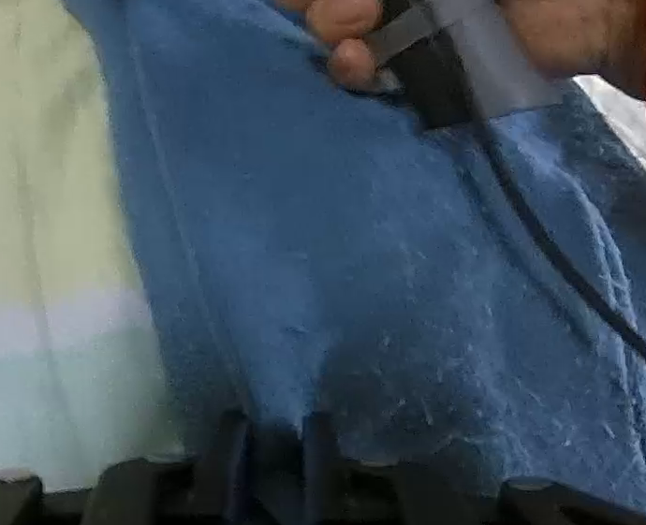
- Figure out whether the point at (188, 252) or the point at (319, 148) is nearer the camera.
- the point at (188, 252)
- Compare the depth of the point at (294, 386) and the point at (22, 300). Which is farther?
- the point at (22, 300)
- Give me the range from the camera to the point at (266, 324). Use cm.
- 17.7 centimeters
